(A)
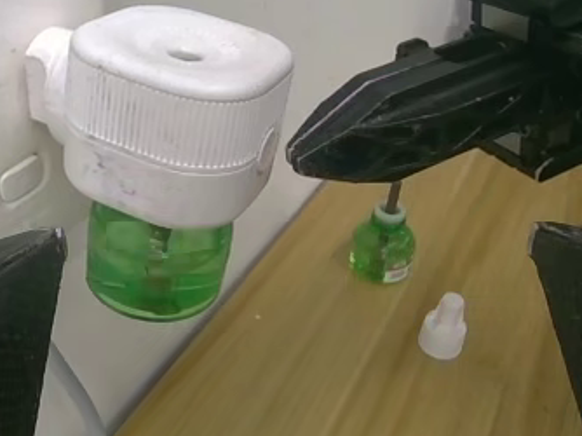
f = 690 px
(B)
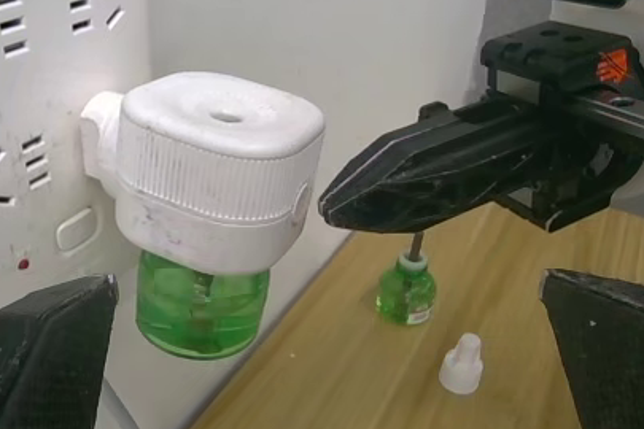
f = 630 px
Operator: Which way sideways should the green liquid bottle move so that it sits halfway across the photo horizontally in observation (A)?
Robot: Right
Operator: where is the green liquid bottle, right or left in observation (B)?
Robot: Left
